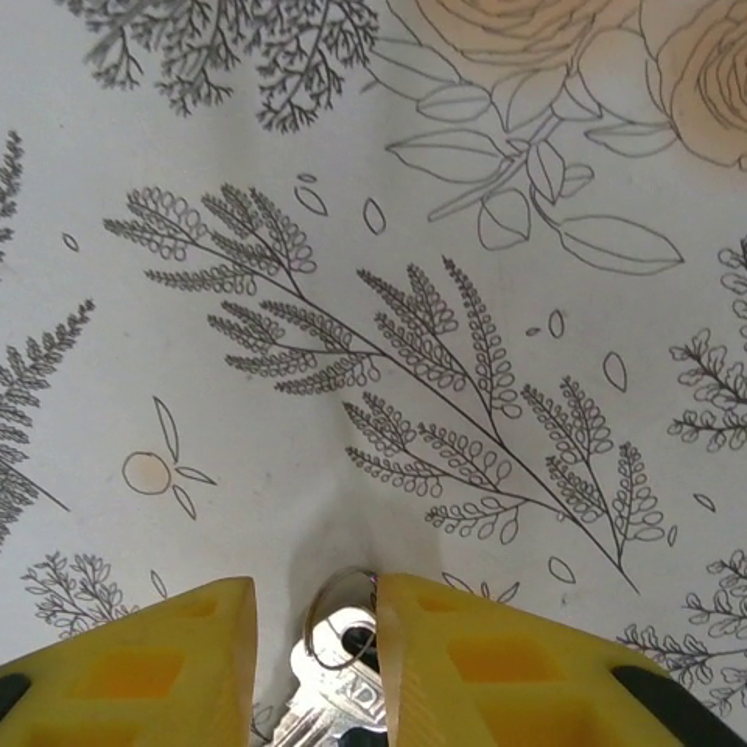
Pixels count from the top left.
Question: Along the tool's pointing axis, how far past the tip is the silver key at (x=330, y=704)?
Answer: 0.8 centimeters

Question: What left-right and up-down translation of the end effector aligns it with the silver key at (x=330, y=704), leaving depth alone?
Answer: right: 0.3 centimeters, down: 3.4 centimeters

